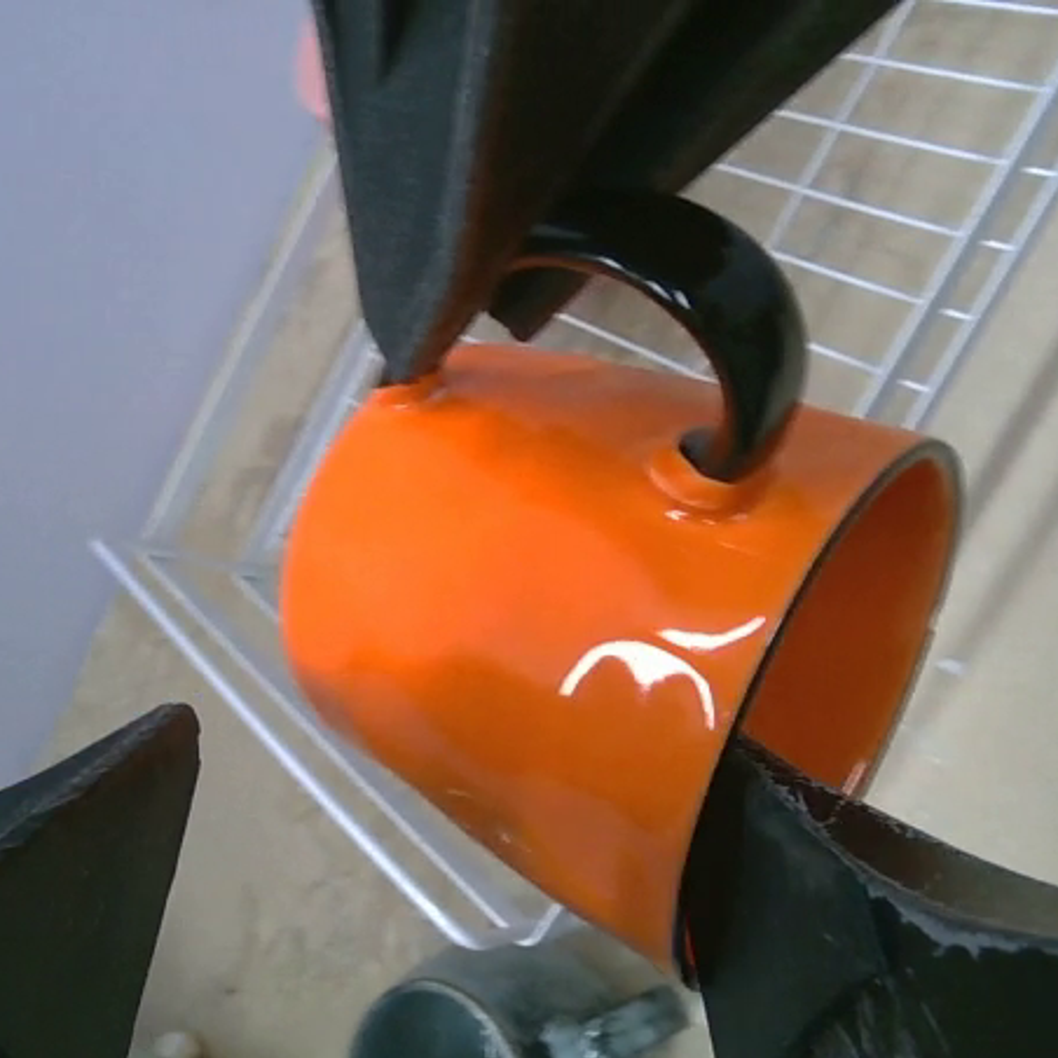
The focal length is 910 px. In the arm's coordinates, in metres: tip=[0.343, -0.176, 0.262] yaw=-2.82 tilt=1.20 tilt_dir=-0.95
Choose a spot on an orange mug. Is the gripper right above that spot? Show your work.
Orange mug: pixel (567, 567)
Spot straight below the gripper: (427, 723)
Gap right in the image ≈ 0.041 m
Gap up in the image ≈ 0.014 m
Image right, in the arm's axes = (cos(yaw), sin(yaw)) = (cos(-2.82), sin(-2.82)) = (-0.949, -0.316)
Image up, in the arm's axes = (-sin(yaw), cos(yaw)) = (0.316, -0.949)
Move = gap right · image right + gap up · image up = 0.041 · (-0.949, -0.316) + 0.014 · (0.316, -0.949) = (-0.034, -0.026) m
New position = tip + move = (0.343, -0.176) + (-0.034, -0.026) = (0.309, -0.202) m
Distance to move = √((-0.034)² + (-0.026)²) = 0.043 m
Lined up (within 0.02 m)? 0.043 ≥ 0.02, so no
